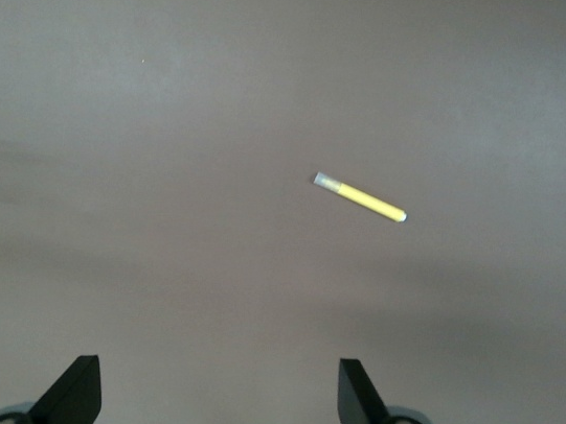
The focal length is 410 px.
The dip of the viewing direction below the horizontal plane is 81°.
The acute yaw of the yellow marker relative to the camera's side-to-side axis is 25°.
